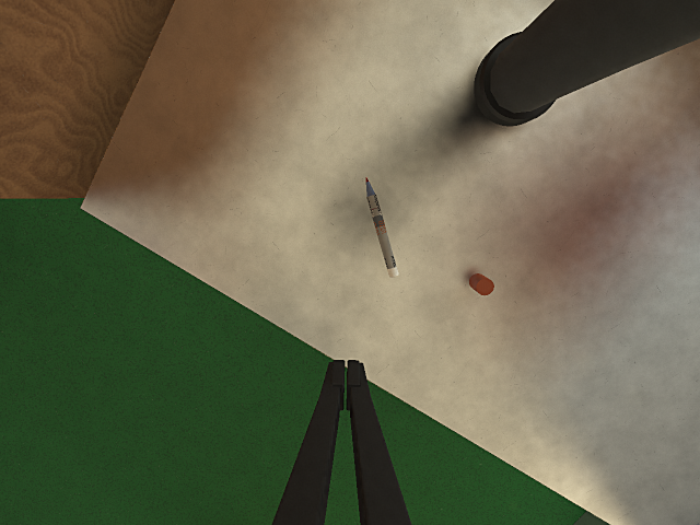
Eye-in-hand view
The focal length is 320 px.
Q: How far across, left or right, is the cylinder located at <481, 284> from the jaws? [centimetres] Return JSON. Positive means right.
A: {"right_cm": 16.1}
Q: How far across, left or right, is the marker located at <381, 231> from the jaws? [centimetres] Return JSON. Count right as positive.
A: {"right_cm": 4.0}
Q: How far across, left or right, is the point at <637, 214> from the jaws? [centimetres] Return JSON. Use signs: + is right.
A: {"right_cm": 35.2}
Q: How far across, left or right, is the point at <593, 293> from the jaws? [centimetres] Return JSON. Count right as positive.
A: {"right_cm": 31.5}
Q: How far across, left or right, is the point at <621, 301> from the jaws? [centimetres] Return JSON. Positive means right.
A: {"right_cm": 35.3}
